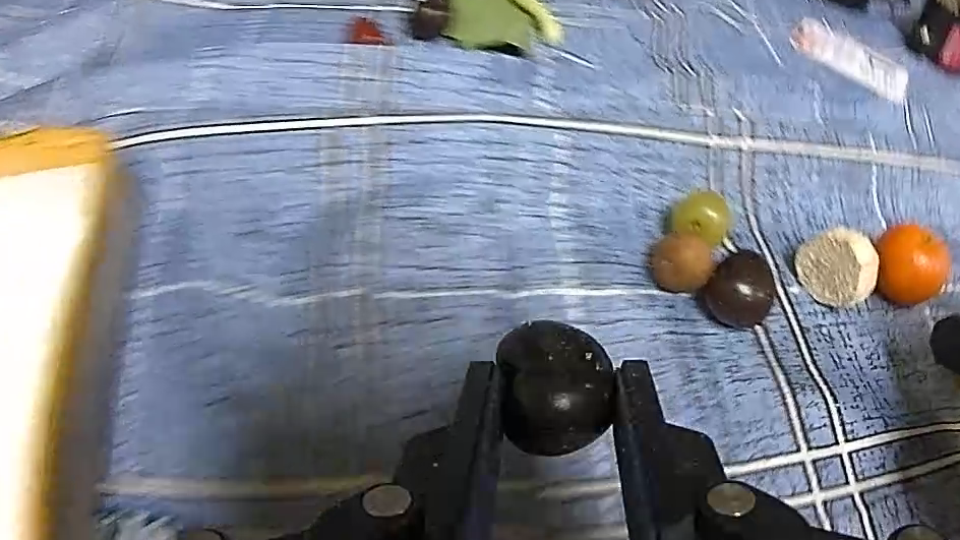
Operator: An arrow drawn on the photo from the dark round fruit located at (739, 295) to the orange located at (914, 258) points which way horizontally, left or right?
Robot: right
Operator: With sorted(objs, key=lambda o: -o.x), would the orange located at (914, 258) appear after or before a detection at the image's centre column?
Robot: before
